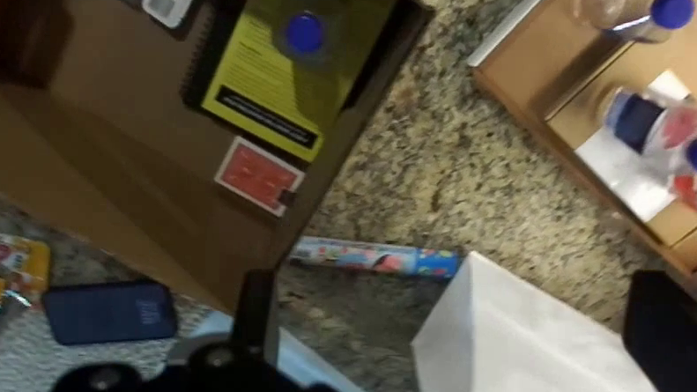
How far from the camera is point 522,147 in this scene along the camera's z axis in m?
0.775

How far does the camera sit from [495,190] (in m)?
0.795

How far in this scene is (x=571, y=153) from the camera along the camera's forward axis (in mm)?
751

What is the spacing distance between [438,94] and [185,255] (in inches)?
13.56

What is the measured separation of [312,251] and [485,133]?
0.251m

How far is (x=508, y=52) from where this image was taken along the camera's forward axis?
73.5 centimetres

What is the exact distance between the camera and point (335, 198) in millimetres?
806

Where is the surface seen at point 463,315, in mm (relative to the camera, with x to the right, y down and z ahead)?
(129, 135, 725)

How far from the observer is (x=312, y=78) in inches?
27.76

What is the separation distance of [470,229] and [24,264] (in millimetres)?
526

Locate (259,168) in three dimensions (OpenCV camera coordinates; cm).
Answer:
(-10.4, -3.1, 75.8)

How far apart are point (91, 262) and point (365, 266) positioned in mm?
321

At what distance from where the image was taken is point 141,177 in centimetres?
70.5

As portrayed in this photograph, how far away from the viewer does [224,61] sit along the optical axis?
70.6 centimetres

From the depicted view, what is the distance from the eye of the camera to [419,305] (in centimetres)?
84.8

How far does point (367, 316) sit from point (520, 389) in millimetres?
320

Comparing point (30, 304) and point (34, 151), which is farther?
point (30, 304)

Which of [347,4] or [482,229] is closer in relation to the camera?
[347,4]

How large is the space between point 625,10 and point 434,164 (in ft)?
0.876

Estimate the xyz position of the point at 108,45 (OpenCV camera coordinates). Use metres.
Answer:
(-0.269, -0.168, 0.731)

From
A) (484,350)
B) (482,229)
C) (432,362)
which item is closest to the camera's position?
(484,350)

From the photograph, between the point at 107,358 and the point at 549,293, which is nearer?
the point at 107,358

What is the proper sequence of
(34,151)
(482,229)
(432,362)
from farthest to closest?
1. (482,229)
2. (432,362)
3. (34,151)
